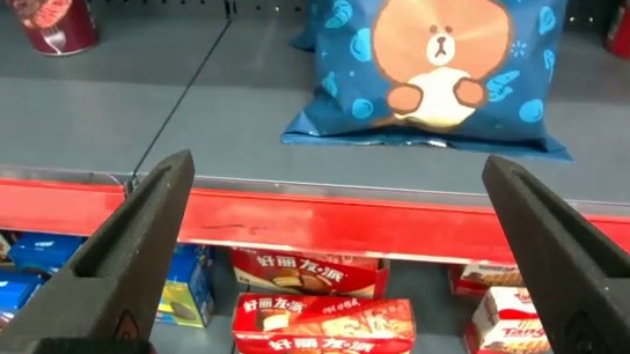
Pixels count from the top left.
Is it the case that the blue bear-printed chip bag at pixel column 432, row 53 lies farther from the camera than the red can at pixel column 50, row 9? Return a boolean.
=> False
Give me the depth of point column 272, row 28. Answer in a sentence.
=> From the lens, point column 272, row 28 is about 43.8 centimetres away.
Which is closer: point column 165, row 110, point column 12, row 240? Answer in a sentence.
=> Between point column 165, row 110 and point column 12, row 240, the one more in the foreground is point column 165, row 110.
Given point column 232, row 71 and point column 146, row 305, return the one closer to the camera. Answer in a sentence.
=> Of point column 232, row 71 and point column 146, row 305, the lower depth value goes to point column 146, row 305.
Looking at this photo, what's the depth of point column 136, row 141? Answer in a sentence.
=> In camera coordinates, point column 136, row 141 has a depth of 29.4 centimetres.
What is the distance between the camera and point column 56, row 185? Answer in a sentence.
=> The camera is separated from point column 56, row 185 by 26.8 centimetres.
